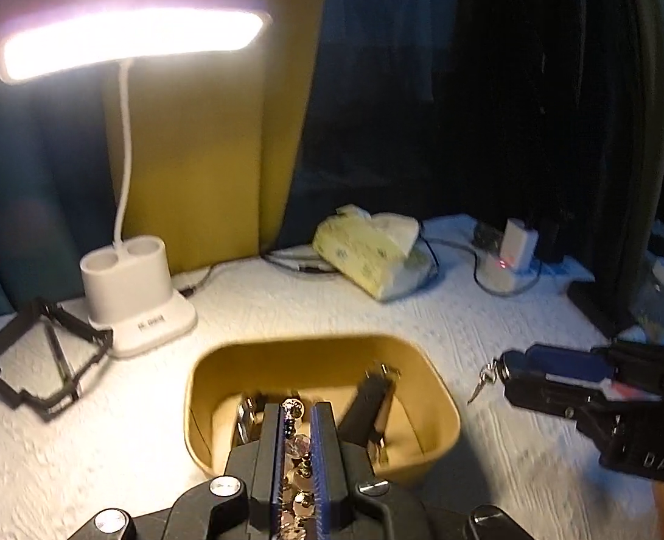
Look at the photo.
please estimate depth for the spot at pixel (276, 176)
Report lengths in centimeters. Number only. 44.5
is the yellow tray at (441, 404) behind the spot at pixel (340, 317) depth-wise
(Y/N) N.
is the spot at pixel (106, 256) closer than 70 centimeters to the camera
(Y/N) Y.
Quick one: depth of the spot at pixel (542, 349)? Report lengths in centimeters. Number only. 19.7
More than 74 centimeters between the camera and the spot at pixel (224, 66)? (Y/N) N.
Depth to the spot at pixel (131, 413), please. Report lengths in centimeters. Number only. 24.0
